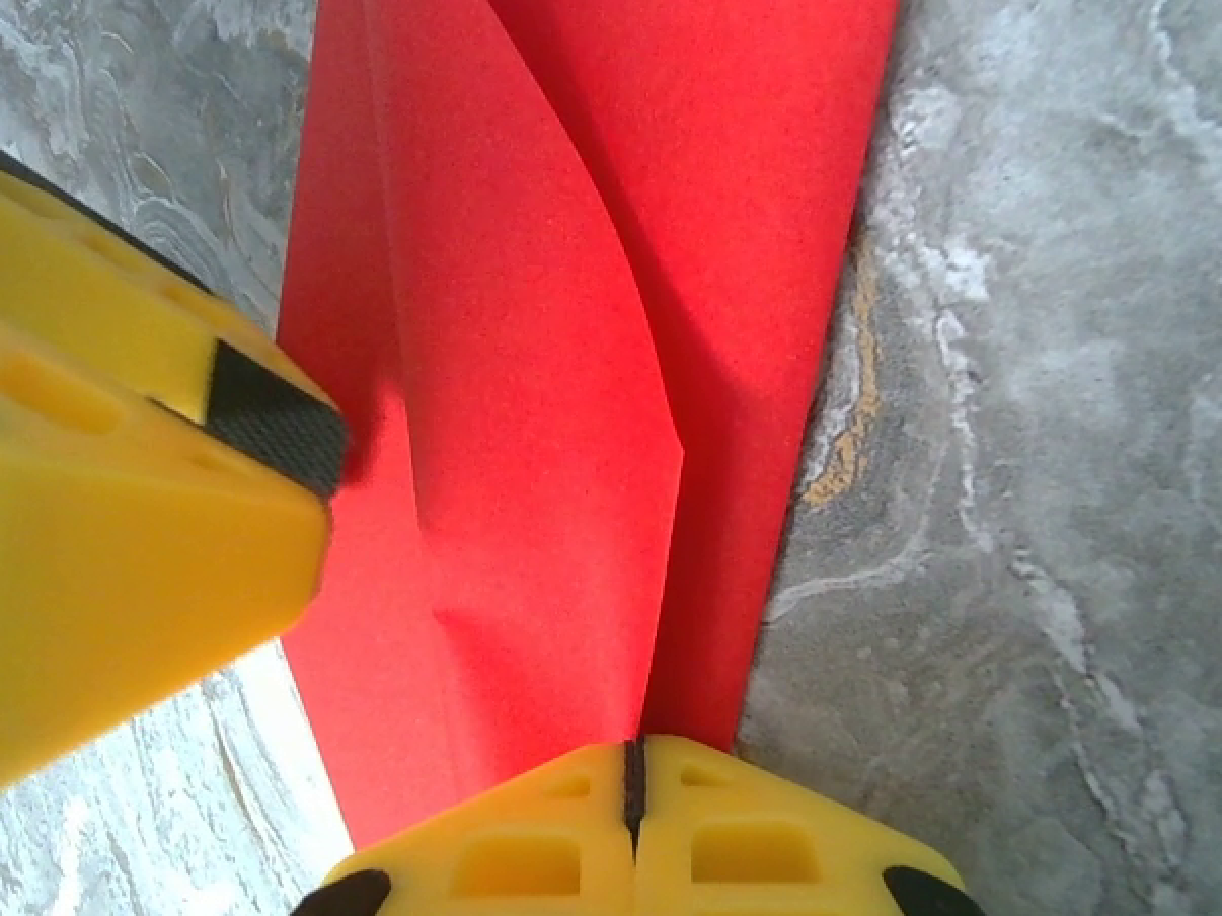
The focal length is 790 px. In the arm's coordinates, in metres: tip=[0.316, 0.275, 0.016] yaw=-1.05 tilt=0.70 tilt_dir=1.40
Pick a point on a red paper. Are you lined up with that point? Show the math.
Red paper: at (594, 189)
Going straight down, the gripper lands at: (654, 771)
Error right in the picture ≈ -0.002 m
Error up in the picture ≈ 0.070 m
Picture right, in the arm's axes = (cos(yaw), sin(yaw)) = (cos(-1.05), sin(-1.05)) = (0.498, -0.867)
Picture up, in the arm's axes = (-sin(yaw), cos(yaw)) = (0.867, 0.498)
Move = error right × picture right + error up × picture up = -0.002 × (0.498, -0.867) + 0.070 × (0.867, 0.498) = (0.060, 0.037) m
Goal = tip + move = (0.316, 0.275) + (0.060, 0.037) = (0.376, 0.312) m
Length of the move = √(0.060² + 0.037²) = 0.070 m
Lined up (within 0.02 m)? 0.070 ≥ 0.02, so no
